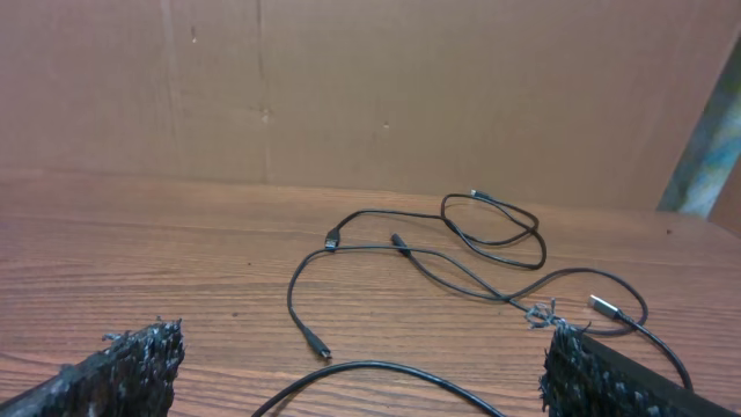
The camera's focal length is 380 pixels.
Query: Where is the small plug at (x=317, y=345) relative to my fingertips, in my own frame? [centimetres] Roughly is fine.
Result: left by 4 centimeters, then down by 17 centimeters, then forward by 17 centimeters
